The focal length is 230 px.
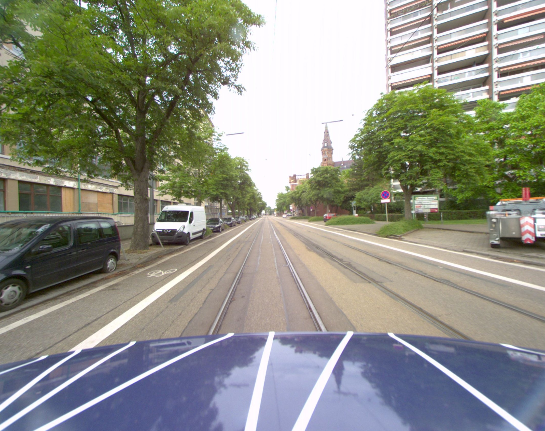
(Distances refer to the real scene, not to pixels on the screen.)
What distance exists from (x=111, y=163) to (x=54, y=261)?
24.2ft

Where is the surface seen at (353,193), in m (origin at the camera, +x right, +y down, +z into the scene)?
(14.35, -3.87, 41.24)

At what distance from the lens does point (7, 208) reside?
55.3ft

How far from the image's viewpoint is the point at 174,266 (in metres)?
8.28

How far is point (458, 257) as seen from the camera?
27.5 ft

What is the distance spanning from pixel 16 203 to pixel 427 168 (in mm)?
29127

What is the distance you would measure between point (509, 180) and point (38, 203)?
4719cm

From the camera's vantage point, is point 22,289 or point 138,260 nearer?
point 22,289

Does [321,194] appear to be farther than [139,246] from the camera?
Yes

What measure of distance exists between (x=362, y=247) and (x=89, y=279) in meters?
10.4

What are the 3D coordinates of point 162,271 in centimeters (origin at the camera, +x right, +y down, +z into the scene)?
(-364, 184, 768)

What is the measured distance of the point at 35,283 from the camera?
4.86 metres

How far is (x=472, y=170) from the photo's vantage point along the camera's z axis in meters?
14.4

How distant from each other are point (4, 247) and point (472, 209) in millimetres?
34589

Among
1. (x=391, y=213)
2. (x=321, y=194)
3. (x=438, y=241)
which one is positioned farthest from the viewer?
(x=321, y=194)

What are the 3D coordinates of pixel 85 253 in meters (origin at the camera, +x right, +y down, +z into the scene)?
(-5.05, 1.04, 6.26)

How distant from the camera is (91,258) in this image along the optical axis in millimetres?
6476

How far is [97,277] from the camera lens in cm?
712

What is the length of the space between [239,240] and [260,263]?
792 centimetres

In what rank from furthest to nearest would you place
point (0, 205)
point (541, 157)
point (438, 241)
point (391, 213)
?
point (391, 213) → point (541, 157) → point (0, 205) → point (438, 241)

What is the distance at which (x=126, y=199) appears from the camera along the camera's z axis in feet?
113

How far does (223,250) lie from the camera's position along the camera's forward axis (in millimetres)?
11435
